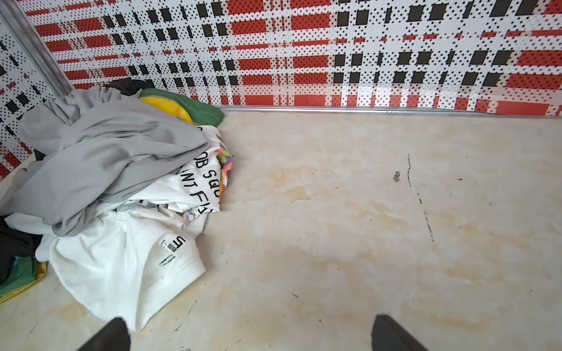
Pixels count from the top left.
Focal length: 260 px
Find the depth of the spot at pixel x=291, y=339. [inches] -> 10.3in
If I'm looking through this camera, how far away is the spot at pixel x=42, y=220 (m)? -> 0.316m
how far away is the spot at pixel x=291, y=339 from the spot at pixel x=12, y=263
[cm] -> 39.2cm
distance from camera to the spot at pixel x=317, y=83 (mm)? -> 558mm
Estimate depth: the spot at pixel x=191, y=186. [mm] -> 346mm
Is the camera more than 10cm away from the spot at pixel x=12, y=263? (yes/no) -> Yes
